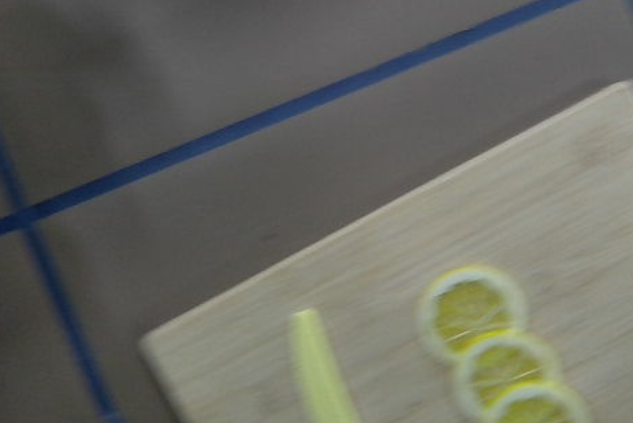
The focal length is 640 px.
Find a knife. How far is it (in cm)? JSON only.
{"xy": [328, 408], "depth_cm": 37.6}
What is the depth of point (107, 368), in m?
0.394
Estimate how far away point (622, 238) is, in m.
0.369
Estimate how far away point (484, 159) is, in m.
0.375
